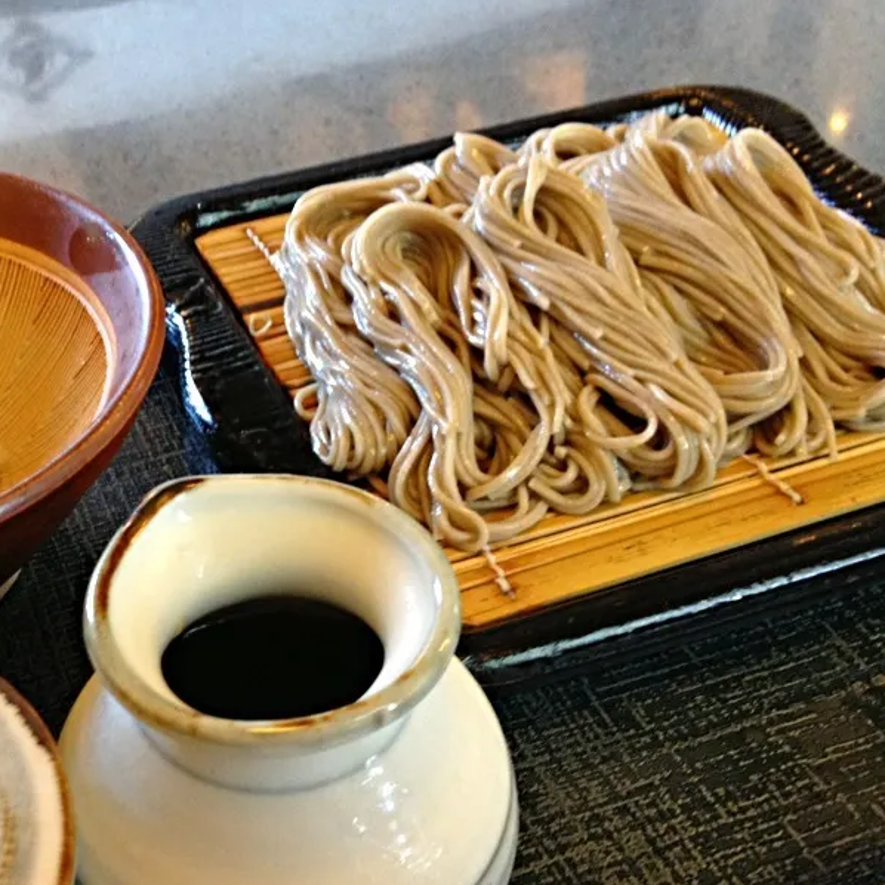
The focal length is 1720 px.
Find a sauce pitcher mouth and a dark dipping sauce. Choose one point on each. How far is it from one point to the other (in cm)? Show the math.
Sauce pitcher mouth: pixel (268, 561), depth ≈ 27.9 cm
Dark dipping sauce: pixel (274, 659), depth ≈ 27.4 cm
Gap across the image ≈ 1.5 cm
Depth gap = 27.9 − 27.4 = 0.5 cm
Total distance = √(gap across the image² + depth gap²) = √(1.5² + 0.5²) = 1.6 cm
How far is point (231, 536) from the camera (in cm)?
27.8
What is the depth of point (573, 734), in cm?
32.4
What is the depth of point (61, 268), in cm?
35.4
